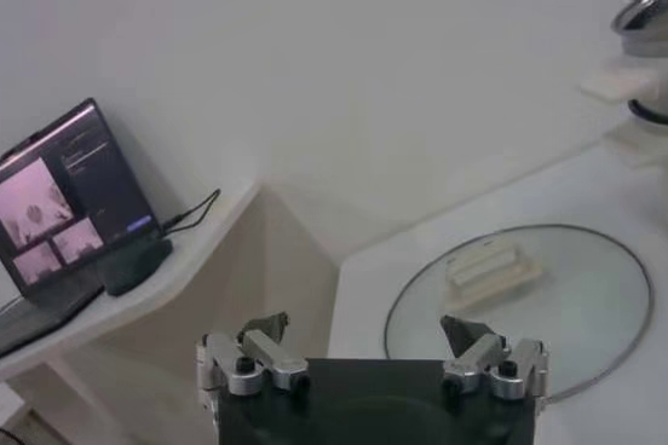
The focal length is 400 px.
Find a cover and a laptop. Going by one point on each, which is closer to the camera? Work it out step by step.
Cover: pixel (522, 299), depth ≈ 42.9 cm
Laptop: pixel (58, 200), depth ≈ 71.1 cm
Comparison: 42.9 < 71.1
Answer: cover
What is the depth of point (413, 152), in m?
0.661
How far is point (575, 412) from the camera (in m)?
0.305
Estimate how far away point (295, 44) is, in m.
0.608
